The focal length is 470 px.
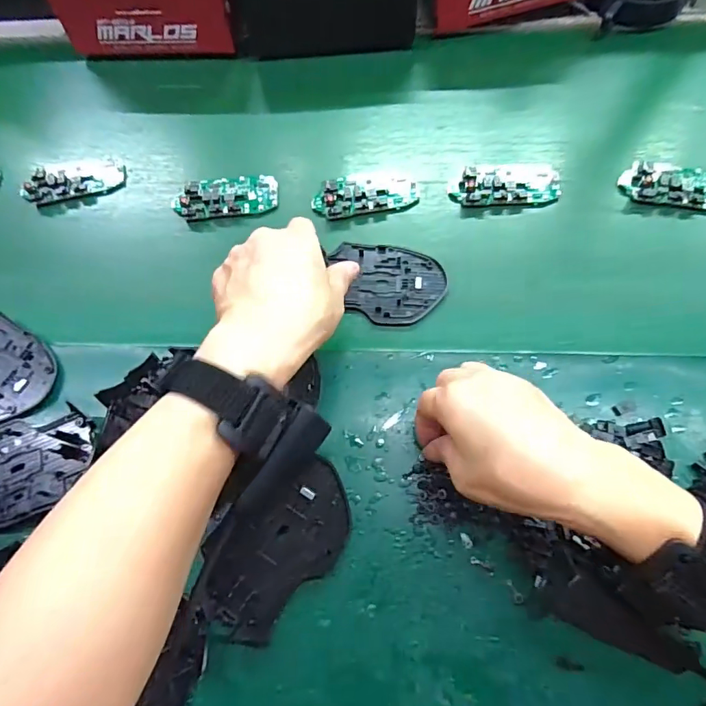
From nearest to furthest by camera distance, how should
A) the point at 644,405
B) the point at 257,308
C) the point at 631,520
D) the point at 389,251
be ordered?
1. the point at 631,520
2. the point at 257,308
3. the point at 644,405
4. the point at 389,251

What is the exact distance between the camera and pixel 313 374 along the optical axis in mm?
352

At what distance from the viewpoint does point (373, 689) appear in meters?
0.275

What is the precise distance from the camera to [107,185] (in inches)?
17.80

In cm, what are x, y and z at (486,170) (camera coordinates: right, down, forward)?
(12.4, -16.9, 43.5)

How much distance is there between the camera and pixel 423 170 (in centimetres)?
44.3

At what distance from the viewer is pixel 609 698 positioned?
276 millimetres

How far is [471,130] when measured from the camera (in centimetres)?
46.4

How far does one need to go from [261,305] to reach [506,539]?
0.713 ft

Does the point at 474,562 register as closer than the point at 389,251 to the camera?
Yes

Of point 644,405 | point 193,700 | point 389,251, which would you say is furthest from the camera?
point 389,251

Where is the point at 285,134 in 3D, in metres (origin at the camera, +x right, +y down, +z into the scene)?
(-0.069, -0.223, 0.477)

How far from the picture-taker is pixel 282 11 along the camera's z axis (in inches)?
19.71

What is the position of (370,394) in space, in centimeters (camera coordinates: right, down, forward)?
(1.3, 3.1, 34.9)

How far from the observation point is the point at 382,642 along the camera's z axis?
0.286 m

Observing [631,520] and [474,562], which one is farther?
[474,562]

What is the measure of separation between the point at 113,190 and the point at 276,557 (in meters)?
0.375

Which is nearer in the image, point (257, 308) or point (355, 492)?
point (257, 308)

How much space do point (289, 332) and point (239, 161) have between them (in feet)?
0.944

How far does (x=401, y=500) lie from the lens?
0.319 m

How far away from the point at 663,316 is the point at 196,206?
0.412 metres

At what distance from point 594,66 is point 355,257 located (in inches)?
15.31

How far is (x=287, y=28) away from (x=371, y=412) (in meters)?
0.439
